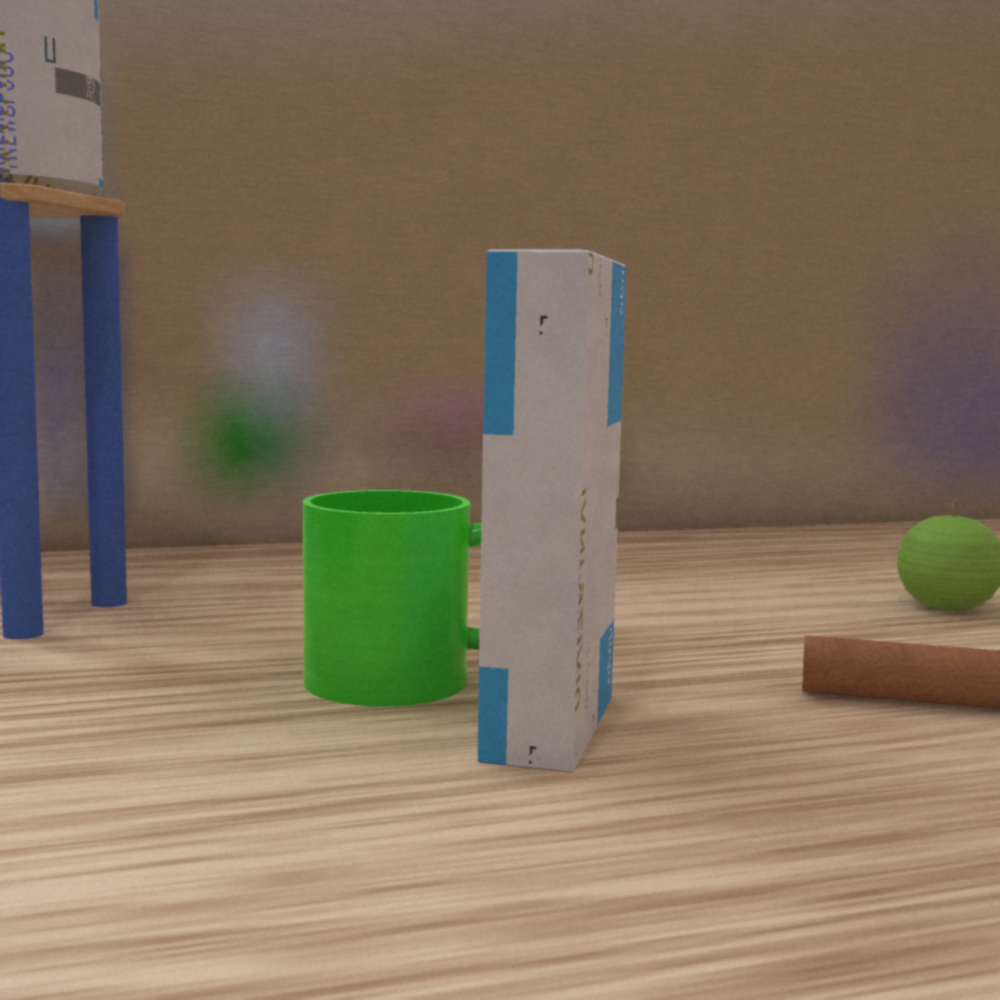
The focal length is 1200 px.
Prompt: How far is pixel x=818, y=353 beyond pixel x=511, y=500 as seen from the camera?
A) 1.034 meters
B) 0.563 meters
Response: B)

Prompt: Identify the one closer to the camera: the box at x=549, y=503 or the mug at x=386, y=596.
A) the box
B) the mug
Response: A)

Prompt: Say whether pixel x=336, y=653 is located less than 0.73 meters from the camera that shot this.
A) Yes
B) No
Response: A)

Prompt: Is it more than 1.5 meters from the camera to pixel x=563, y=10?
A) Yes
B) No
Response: B)

